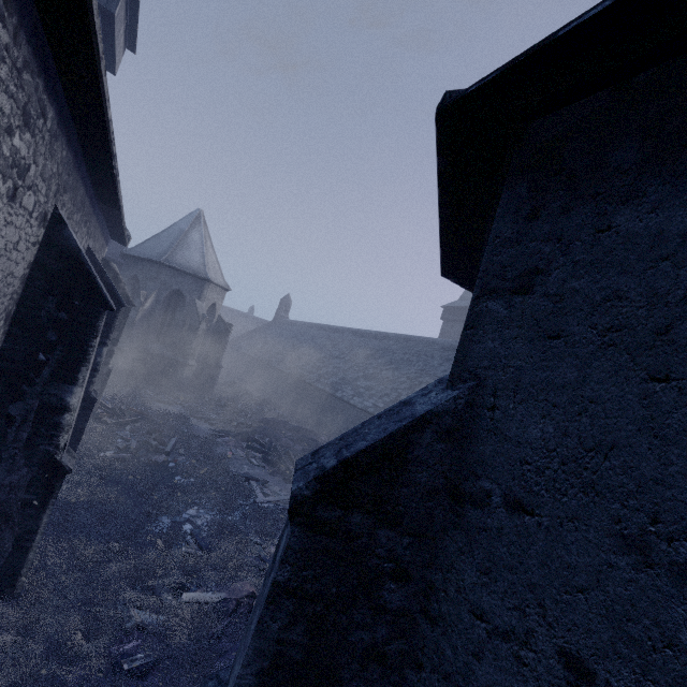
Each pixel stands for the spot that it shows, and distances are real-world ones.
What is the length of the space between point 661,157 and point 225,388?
99.4 ft

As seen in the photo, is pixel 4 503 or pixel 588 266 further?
pixel 4 503

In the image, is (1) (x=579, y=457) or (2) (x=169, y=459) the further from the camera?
(2) (x=169, y=459)

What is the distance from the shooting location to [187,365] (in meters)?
20.5

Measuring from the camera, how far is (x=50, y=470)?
5.04 metres

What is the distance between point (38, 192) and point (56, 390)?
2.69 m

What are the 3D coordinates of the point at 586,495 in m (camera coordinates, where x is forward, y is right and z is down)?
(1.83, 1.29, 0.81)

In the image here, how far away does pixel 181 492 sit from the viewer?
9.73m

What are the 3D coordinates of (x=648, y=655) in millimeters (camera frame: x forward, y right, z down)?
(1489, 1324, 1352)

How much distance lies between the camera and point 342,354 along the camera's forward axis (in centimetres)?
3038

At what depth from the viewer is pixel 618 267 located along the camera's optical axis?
2.01 metres

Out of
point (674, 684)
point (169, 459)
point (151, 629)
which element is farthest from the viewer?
point (169, 459)

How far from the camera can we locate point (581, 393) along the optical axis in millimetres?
1985

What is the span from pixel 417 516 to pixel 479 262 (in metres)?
4.61

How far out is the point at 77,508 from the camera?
7.39 m

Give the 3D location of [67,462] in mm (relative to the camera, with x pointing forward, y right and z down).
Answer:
(5195, -4181, 1794)

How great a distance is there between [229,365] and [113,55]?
1450 inches

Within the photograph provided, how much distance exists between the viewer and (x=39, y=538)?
5047mm

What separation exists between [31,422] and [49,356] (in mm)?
954

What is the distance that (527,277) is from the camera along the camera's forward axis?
2471 mm

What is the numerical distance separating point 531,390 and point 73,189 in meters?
6.87

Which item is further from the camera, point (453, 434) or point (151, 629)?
point (151, 629)

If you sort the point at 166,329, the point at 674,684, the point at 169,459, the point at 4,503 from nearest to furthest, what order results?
the point at 674,684 → the point at 4,503 → the point at 169,459 → the point at 166,329
